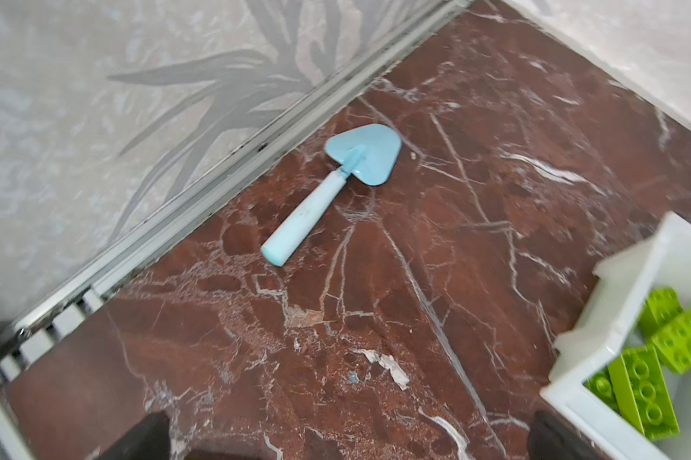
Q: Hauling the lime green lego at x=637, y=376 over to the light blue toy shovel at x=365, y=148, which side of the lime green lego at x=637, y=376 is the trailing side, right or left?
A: right
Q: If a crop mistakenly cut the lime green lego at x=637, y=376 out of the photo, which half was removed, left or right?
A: right
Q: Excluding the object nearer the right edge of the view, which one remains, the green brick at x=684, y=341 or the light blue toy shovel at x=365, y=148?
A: the light blue toy shovel
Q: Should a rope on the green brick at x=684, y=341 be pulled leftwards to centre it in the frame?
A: yes
